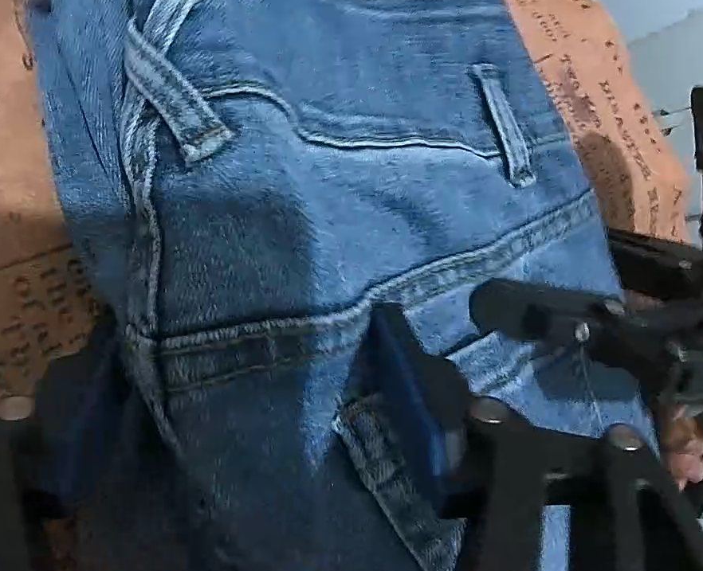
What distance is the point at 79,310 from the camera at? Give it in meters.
About 0.114 meters from the camera.
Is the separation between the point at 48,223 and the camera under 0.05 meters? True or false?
false
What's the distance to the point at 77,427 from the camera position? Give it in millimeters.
The point at 77,427 sits about 70 millimeters away.
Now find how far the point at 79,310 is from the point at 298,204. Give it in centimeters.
It comes to 6.6 centimeters.
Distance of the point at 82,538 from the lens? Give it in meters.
It's about 0.097 meters away.
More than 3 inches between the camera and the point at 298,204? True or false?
true
